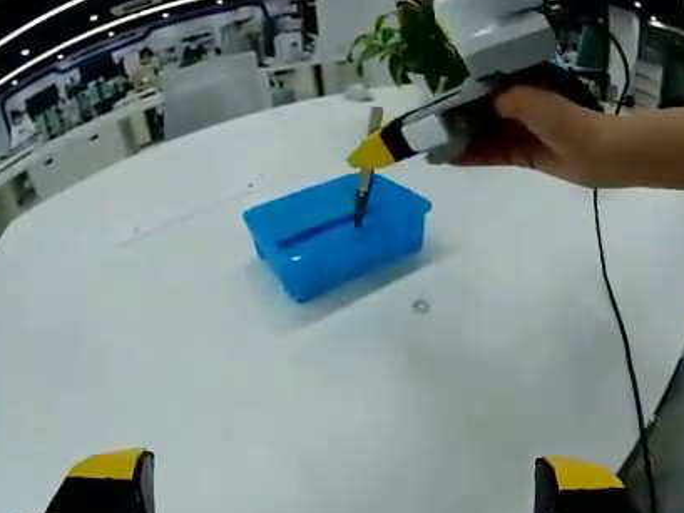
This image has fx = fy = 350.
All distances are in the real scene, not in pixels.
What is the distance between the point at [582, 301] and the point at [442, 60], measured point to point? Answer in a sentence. The estimated distance from the point at [442, 60] to the point at [582, 301] is 516 mm.
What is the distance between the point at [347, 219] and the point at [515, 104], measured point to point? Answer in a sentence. The estimated distance from the point at [515, 104] to the point at [347, 219] is 271 mm.
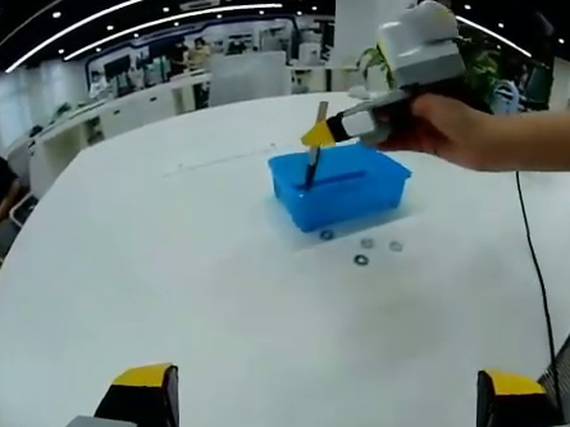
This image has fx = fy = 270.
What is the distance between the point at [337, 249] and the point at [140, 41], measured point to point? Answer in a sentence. The estimated distance from the point at [140, 41] to the point at [337, 249] is 5361 mm.
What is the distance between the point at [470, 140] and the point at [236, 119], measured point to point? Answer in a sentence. The estimated distance from the point at [236, 119] to the point at [470, 140] is 711 mm.
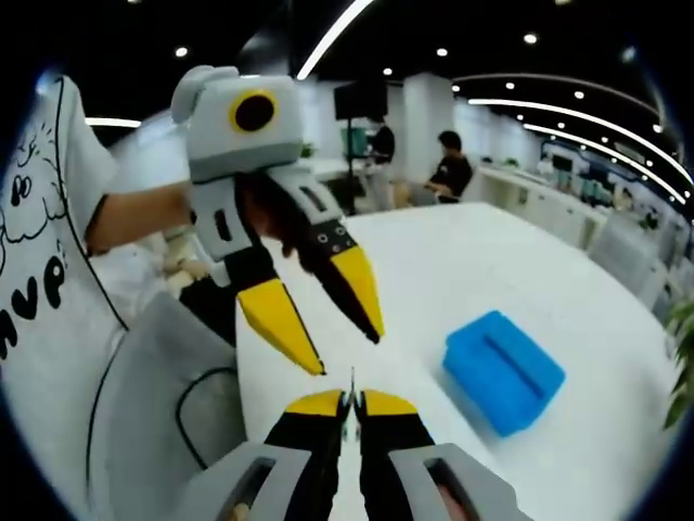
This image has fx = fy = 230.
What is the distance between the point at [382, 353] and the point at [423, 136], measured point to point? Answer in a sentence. The estimated distance from the point at [423, 136] to the point at [382, 353] is 3757 mm.
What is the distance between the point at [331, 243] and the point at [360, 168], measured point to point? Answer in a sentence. The estimated distance from the point at [360, 168] to the point at [331, 243] is 2213 mm.
